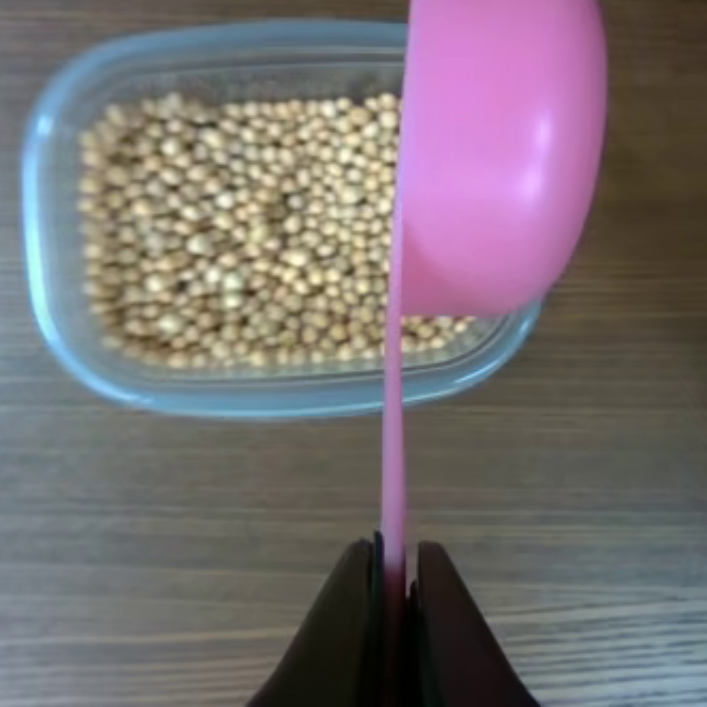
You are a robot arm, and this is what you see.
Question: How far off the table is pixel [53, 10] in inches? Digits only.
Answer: 0.0

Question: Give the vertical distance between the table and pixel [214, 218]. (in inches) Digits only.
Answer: 1.7

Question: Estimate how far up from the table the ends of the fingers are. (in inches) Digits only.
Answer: 7.6

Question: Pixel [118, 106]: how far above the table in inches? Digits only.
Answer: 2.4

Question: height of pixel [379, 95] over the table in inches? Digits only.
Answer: 1.7

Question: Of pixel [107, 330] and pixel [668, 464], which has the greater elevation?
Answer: pixel [107, 330]

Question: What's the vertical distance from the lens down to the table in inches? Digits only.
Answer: 11.3

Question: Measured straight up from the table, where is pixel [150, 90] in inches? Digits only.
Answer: 2.4

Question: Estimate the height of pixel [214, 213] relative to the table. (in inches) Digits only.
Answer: 1.7

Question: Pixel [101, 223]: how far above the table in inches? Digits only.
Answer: 2.3

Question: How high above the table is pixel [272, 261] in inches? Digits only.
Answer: 1.6

